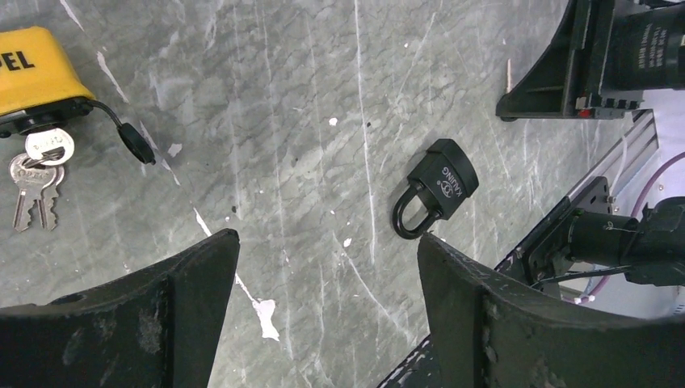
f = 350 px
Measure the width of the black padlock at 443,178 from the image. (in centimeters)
I'd say 5.2 cm.
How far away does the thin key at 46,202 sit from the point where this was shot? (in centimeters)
I'd say 18.2 cm.
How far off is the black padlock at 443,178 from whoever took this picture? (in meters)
I'd estimate 0.294 m.
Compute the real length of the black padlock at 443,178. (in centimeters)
Looks like 8.8 cm.
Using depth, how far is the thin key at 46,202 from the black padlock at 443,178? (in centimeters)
~26.7 cm
